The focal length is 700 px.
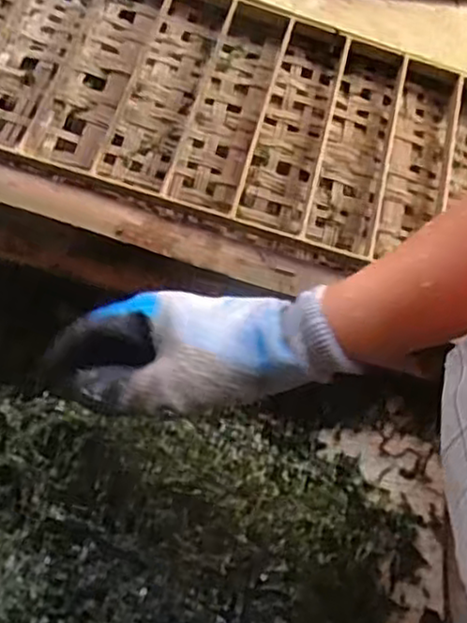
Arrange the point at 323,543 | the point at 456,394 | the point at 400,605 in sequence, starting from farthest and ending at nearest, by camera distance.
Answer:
1. the point at 400,605
2. the point at 323,543
3. the point at 456,394

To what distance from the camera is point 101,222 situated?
21.88 inches

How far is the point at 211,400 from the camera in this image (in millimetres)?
418

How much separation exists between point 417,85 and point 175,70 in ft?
0.799

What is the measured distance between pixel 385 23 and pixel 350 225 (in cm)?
22.1

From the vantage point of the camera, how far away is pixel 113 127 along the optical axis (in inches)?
23.38

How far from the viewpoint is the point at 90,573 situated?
18.40 inches

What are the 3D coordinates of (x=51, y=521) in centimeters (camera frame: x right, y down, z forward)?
(-11.3, 12.7, 48.7)

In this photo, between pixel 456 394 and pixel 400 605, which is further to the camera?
pixel 400 605

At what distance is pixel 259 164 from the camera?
609mm

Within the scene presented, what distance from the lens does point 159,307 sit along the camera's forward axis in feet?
1.425

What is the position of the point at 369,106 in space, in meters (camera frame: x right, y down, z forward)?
(0.134, -0.200, 0.652)

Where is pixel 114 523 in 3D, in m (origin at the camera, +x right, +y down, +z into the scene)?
(-0.074, 0.130, 0.491)

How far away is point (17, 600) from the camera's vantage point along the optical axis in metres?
0.446

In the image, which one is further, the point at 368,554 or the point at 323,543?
the point at 368,554

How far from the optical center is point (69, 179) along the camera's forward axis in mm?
564

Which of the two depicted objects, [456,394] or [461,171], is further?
[461,171]

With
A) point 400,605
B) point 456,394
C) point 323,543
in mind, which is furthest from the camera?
point 400,605

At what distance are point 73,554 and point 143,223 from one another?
0.232 meters

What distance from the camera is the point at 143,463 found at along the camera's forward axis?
526 mm

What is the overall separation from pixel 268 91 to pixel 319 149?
7.4cm

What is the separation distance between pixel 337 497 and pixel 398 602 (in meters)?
0.094

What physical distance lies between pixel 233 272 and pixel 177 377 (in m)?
0.170
